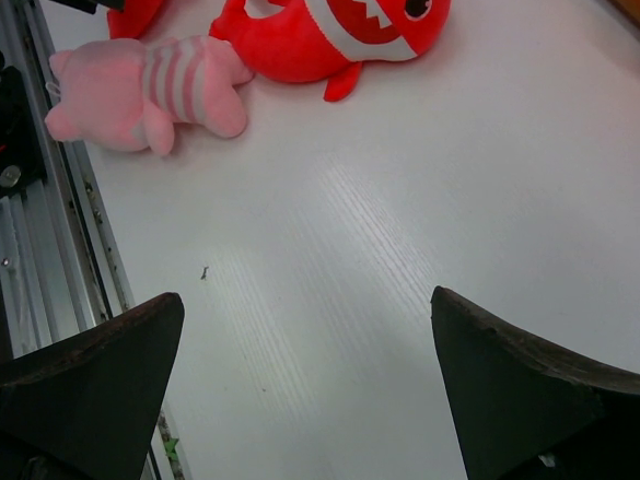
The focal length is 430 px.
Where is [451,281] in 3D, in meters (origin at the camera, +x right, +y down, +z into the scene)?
(0.097, 0.031, 0.319)

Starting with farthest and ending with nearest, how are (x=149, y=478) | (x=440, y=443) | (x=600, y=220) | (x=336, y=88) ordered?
(x=336, y=88), (x=149, y=478), (x=600, y=220), (x=440, y=443)

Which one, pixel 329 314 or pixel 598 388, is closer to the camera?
pixel 598 388

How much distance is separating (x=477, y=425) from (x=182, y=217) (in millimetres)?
354

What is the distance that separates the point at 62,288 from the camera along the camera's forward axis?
0.418 metres

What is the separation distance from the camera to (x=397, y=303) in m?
0.324

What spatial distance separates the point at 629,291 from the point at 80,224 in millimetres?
487

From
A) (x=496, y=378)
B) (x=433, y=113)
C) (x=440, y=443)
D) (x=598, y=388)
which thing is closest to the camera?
(x=598, y=388)

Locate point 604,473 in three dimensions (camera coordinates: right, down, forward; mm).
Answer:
(41, 34, 61)

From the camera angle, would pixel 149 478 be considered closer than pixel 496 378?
No

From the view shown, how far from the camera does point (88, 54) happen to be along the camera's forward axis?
0.396 meters

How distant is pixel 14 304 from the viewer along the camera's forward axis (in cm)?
42.6

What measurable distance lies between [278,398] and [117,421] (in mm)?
235

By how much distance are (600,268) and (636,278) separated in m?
0.022

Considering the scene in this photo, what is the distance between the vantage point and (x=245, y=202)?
0.394 m

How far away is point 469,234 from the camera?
1.074ft

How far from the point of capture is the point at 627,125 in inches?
12.75

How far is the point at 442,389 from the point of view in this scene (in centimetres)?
29.4

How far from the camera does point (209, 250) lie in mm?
387

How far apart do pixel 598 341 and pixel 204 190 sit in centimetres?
34.1

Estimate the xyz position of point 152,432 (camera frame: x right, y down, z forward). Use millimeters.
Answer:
(-48, 55, 122)

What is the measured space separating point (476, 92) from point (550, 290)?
0.179 m

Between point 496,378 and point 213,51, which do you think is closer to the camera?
point 496,378
